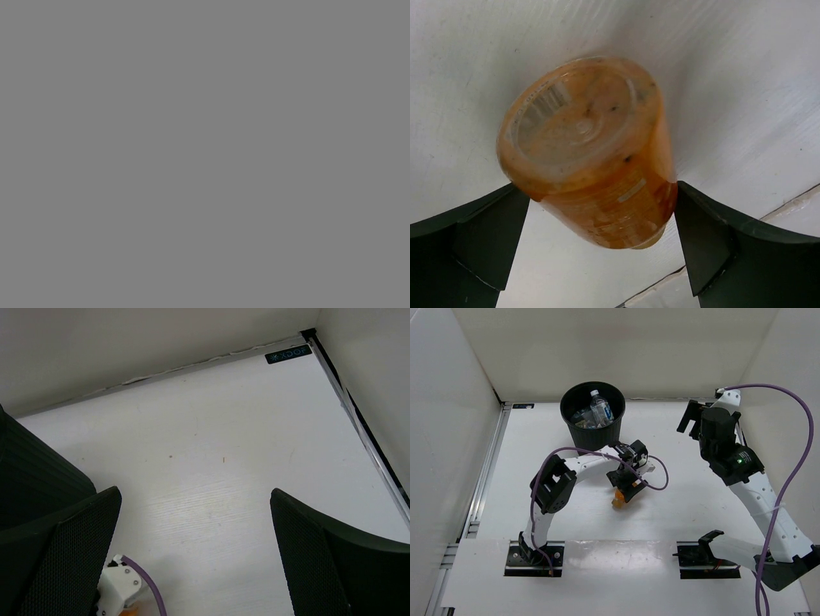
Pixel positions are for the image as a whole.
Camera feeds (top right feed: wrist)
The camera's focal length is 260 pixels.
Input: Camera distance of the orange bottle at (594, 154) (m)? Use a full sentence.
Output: The orange bottle at (594, 154) lies at roughly 0.091 metres from the camera.
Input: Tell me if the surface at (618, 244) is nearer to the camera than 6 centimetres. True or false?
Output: false
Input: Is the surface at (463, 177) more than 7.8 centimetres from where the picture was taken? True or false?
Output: true
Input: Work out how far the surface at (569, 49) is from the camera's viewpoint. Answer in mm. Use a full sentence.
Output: The range from the camera to the surface at (569, 49) is 117 millimetres.
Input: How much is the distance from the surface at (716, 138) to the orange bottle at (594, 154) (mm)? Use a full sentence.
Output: The surface at (716, 138) and the orange bottle at (594, 154) sit about 105 millimetres from each other.
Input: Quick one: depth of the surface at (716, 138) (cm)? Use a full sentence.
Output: The distance from the camera to the surface at (716, 138) is 16.6 centimetres.
